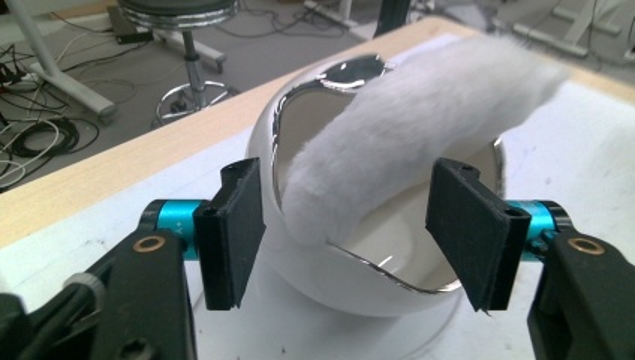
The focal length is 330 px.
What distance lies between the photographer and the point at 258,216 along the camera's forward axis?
0.323 feet

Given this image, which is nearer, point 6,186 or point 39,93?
point 6,186

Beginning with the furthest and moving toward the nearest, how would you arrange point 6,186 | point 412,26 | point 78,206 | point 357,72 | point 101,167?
point 6,186
point 412,26
point 101,167
point 78,206
point 357,72

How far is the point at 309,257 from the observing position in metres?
0.123

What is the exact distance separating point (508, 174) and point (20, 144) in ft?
4.864

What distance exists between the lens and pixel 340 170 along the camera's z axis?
0.093 meters

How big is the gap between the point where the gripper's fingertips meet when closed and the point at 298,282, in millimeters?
50

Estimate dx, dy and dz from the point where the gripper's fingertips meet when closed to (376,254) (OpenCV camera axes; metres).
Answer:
(0.028, 0.040, 0.096)

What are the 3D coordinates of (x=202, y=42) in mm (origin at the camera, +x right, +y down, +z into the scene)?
(-635, -759, 1791)

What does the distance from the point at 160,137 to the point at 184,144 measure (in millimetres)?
30

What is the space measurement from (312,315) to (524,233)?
134 millimetres

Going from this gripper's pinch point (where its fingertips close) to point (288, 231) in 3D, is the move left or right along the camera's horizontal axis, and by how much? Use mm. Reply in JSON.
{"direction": "left", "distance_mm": 20}

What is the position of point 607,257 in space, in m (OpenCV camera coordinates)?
(0.058, 0.015, 0.064)

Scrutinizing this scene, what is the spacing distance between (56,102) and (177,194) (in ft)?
4.803

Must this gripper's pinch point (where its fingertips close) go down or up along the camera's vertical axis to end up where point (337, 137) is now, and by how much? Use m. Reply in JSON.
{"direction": "up", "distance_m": 0.020}

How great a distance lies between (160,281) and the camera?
0.059 metres

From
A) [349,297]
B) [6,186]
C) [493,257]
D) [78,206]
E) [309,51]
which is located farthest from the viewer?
[309,51]

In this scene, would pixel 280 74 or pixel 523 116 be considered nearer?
pixel 523 116

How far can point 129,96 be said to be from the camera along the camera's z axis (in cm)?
138.6

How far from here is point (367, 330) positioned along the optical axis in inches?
6.89

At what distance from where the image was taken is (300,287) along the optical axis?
0.474 feet

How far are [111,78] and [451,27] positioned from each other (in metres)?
1.500

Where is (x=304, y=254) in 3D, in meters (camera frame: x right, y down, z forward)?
(-0.005, 0.028, 0.123)

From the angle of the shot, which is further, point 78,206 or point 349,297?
point 78,206

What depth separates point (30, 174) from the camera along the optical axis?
1.049 m

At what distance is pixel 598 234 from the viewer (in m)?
0.253

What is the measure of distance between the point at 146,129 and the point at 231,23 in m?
1.083
